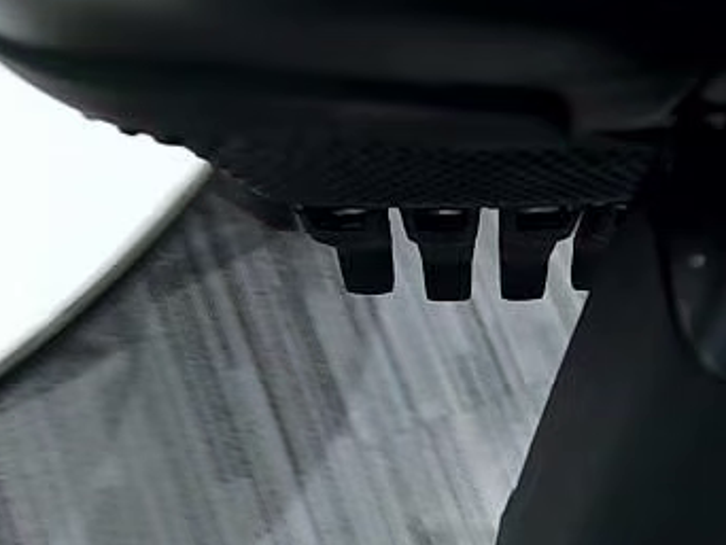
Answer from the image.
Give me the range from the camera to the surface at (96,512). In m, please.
0.612 metres

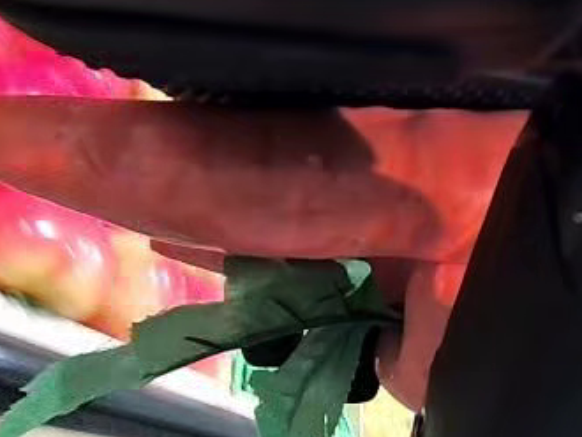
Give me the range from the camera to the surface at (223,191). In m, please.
0.090 metres

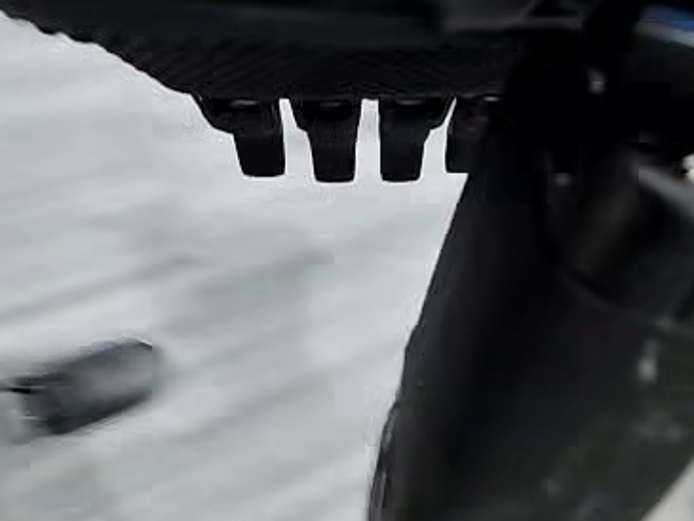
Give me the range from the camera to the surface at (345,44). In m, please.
0.059 metres

